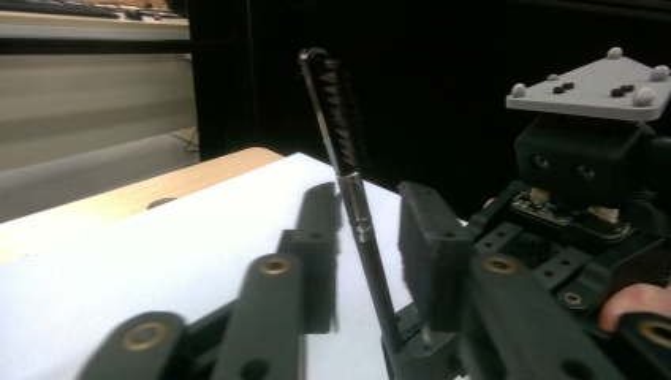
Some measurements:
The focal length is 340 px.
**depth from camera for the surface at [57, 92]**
122 cm

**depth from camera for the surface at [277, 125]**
148 cm

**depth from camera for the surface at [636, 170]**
14 cm

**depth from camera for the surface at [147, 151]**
187 cm

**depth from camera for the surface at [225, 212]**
43 cm

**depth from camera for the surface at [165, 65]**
154 cm

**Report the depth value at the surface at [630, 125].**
13 cm

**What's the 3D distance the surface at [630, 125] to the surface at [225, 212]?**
39 cm

